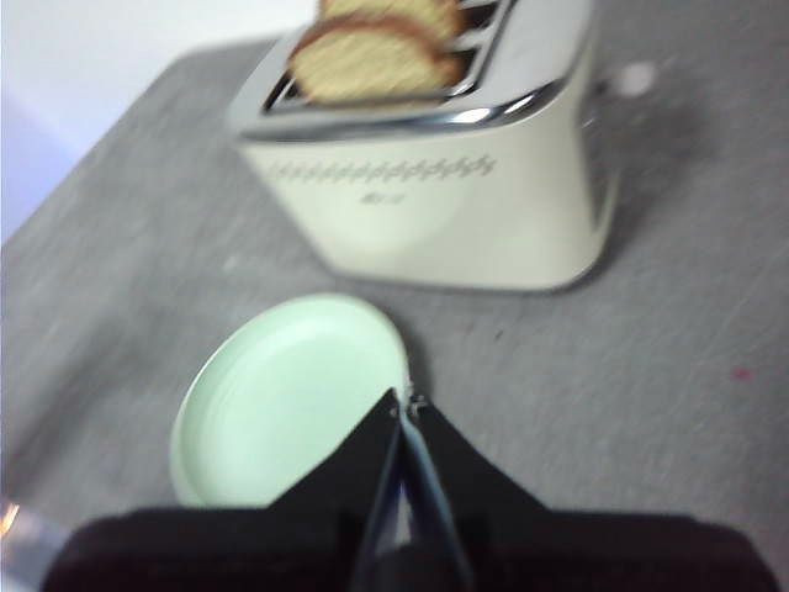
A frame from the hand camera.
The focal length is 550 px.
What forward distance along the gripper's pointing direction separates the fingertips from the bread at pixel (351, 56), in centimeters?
25.6 cm along the approach axis.

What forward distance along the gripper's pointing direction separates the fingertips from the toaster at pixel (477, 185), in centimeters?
22.5 cm along the approach axis.

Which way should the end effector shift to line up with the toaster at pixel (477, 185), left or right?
Right, that's it.

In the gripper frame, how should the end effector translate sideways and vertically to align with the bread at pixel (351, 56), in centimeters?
The gripper should go 3.1 cm left and 8.5 cm up.

